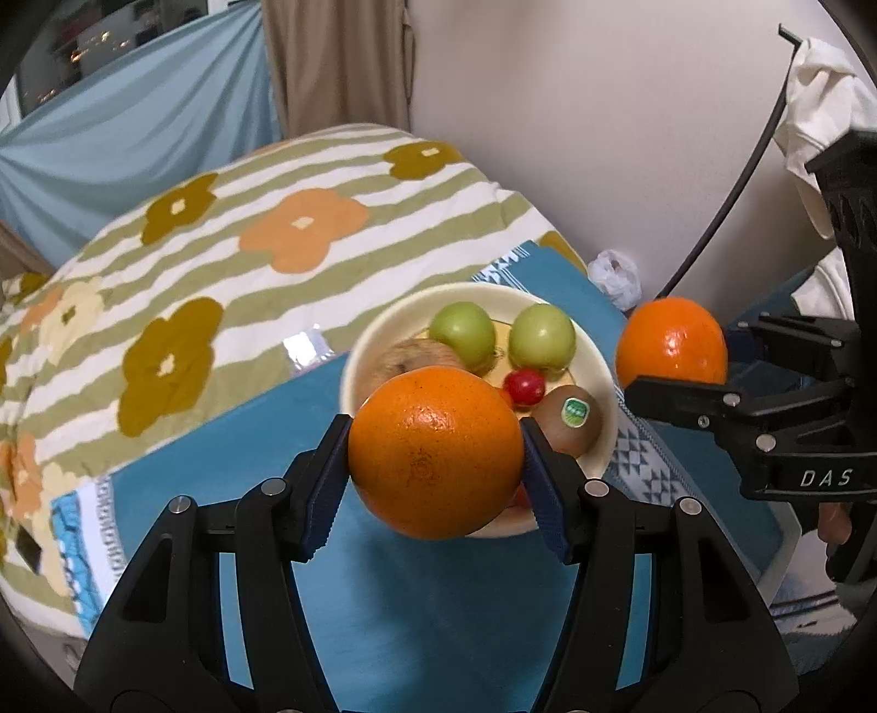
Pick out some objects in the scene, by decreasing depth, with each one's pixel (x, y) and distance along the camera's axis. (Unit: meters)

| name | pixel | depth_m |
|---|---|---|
| clear plastic bag | [616, 276] | 0.745 |
| clear plastic bag | [307, 349] | 0.499 |
| cream bowl | [410, 316] | 0.273 |
| green apple | [542, 336] | 0.237 |
| green apple | [466, 327] | 0.234 |
| small red fruit | [526, 387] | 0.229 |
| brown kiwi | [570, 419] | 0.205 |
| brown kiwi | [408, 355] | 0.203 |

